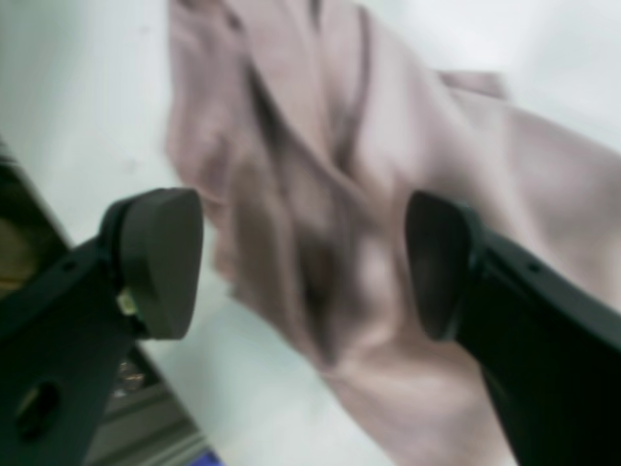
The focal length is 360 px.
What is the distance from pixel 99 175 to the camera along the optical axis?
0.32 metres

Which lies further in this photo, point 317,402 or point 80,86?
point 80,86

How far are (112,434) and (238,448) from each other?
97 millimetres

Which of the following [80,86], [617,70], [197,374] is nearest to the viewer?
[617,70]

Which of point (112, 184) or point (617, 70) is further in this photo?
point (112, 184)

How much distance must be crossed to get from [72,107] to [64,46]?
7.8 centimetres

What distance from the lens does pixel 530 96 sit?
186mm

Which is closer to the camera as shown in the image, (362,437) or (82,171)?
(362,437)

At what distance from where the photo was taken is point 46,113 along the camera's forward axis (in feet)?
1.19

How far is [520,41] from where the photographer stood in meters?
0.19

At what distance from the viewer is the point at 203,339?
9.80 inches

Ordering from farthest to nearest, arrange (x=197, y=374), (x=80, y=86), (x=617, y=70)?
(x=80, y=86) → (x=197, y=374) → (x=617, y=70)

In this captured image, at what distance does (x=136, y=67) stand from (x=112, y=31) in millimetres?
61

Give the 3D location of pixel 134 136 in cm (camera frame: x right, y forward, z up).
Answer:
(-15.2, 30.1, 8.3)

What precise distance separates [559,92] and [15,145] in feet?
1.63

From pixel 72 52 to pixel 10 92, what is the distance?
0.12 m

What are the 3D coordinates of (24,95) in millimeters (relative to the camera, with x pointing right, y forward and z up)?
(-321, 387, 154)

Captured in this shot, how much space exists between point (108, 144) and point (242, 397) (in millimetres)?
248

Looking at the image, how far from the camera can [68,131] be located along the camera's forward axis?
343 mm

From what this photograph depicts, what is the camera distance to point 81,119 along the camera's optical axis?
336 mm

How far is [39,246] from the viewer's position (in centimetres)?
82.9

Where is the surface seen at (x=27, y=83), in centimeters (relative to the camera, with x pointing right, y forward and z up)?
(-31.8, 38.8, 16.8)

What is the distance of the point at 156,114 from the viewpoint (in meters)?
0.29
